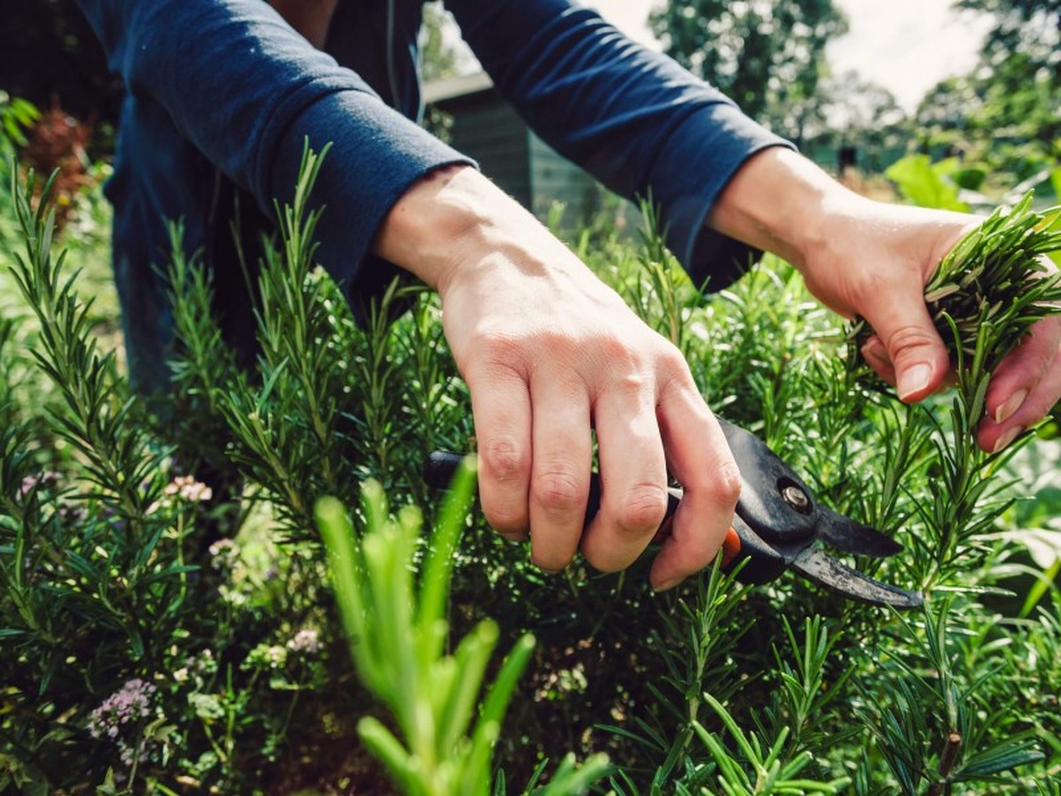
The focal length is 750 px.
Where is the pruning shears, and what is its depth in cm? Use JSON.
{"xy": [769, 526], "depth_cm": 29.0}
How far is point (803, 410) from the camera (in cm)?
37.8
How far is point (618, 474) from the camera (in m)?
0.251
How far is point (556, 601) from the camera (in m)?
0.344
